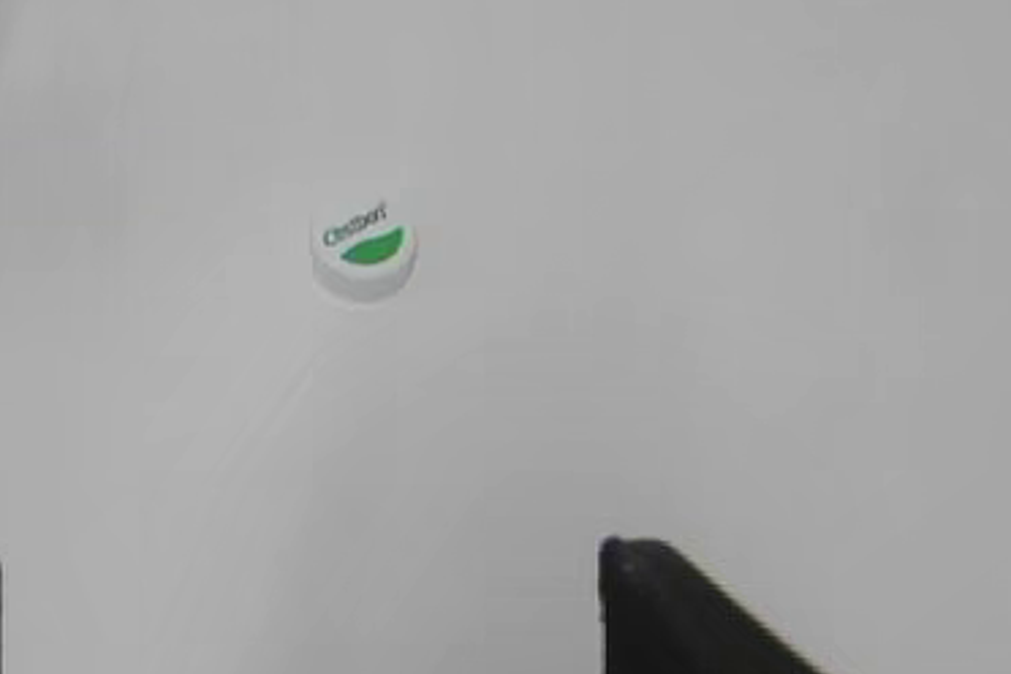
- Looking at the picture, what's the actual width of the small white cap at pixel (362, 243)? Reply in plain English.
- It measures about 1.2 in.
